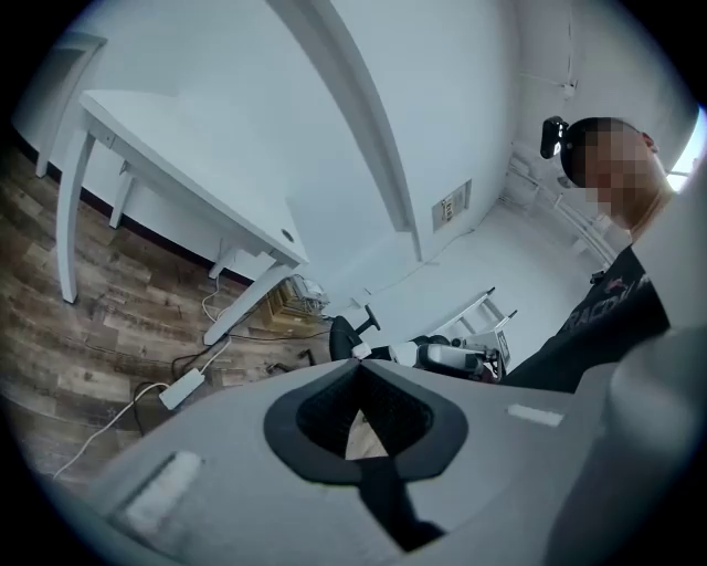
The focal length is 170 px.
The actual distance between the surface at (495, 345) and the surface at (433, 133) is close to 124.4 centimetres.
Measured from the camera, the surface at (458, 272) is 188.1 centimetres away.
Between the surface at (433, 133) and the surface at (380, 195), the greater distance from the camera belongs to the surface at (380, 195).
